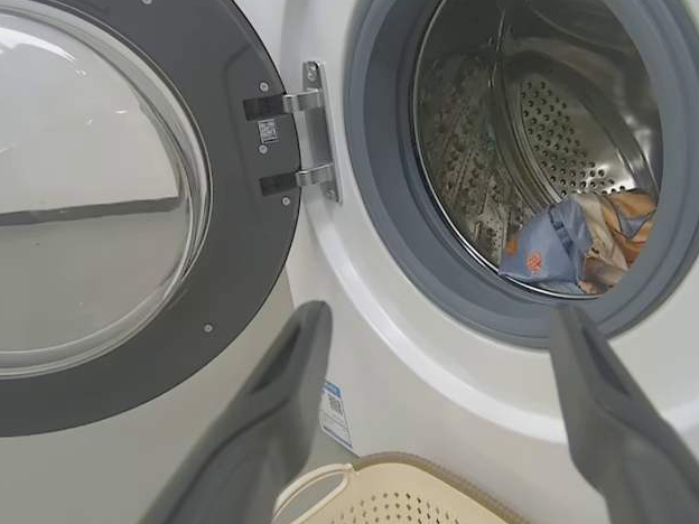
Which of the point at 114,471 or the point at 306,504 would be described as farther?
the point at 114,471

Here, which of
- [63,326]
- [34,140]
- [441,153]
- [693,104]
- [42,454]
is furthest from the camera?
[42,454]

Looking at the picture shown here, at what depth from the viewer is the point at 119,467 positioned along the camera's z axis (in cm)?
83.7

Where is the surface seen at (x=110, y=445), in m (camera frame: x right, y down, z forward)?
(-0.365, 0.282, 0.887)

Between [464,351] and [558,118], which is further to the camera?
[558,118]

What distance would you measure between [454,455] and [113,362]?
13.68 inches

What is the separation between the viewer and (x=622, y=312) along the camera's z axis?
14.52 inches

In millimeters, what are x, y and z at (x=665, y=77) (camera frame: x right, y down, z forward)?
(180, -106, 295)

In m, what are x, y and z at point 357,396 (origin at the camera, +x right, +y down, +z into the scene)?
(0.010, 0.166, 0.676)

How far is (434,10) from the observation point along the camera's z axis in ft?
1.639

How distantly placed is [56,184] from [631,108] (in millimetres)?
615

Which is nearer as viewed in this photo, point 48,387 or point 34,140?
point 34,140

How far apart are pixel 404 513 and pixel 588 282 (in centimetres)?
32.4

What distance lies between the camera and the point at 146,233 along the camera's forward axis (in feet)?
1.681

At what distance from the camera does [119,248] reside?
50.7cm

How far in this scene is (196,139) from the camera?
0.506 m

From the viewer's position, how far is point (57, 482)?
0.826 metres

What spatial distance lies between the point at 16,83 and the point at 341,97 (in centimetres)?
25.4

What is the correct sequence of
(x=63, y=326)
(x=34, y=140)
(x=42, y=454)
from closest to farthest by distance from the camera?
(x=34, y=140) < (x=63, y=326) < (x=42, y=454)

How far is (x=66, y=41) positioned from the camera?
441 mm

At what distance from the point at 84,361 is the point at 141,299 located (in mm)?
74

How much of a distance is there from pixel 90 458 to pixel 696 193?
882 millimetres

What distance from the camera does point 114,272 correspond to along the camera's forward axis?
0.515m
